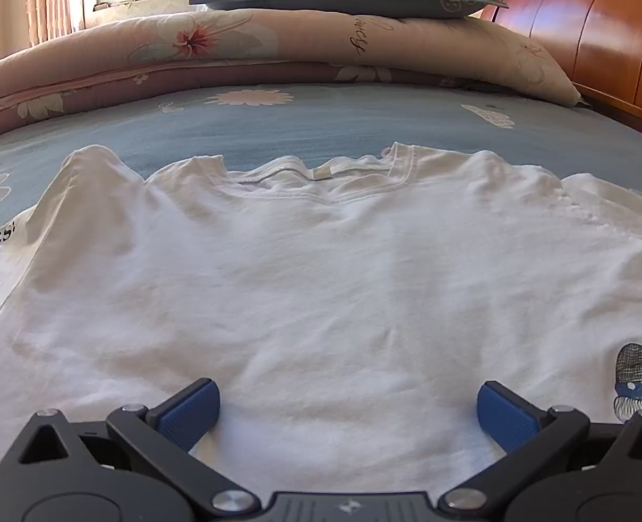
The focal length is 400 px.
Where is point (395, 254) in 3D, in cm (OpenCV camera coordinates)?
(4.2, -0.4, 22.2)

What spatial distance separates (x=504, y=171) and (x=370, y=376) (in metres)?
0.270

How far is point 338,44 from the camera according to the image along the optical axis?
2.359 feet

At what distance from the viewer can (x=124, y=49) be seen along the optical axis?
2.178 ft

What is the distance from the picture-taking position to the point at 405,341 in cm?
16.6

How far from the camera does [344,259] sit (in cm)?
21.9

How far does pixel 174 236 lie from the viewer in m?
0.245

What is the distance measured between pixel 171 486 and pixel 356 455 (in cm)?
7.4

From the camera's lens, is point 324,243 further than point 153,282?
Yes

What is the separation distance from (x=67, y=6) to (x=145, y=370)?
8.470ft

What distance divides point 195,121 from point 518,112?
1.811 feet

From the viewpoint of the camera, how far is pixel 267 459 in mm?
121

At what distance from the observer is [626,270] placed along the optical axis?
21.1 cm

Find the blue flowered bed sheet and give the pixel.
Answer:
[301, 128]

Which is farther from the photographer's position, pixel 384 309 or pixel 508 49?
pixel 508 49

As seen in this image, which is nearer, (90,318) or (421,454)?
(421,454)

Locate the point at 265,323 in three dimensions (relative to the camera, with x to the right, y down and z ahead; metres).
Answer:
(-0.025, 0.028, 0.179)

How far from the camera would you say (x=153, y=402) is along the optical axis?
0.138 m

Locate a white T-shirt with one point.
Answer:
(354, 277)
